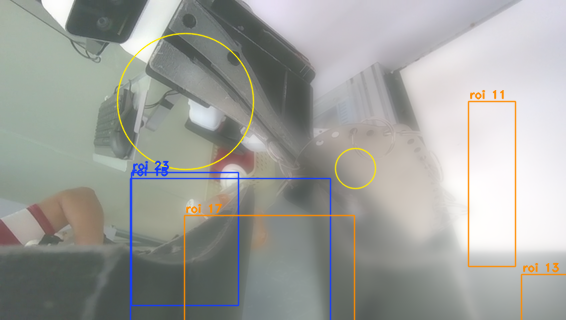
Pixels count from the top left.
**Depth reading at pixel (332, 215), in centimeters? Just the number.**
10.2

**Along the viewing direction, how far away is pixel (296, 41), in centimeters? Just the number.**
64.8

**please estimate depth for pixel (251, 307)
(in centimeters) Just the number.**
63.8

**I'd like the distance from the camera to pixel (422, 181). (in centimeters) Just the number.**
17.3

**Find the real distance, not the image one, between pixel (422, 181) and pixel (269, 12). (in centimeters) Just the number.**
54.0

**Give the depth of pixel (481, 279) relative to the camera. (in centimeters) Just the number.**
3.1

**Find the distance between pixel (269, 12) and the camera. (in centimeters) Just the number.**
59.3

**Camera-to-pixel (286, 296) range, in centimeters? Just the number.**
58.4

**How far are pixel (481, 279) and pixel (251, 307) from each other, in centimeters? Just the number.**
69.1

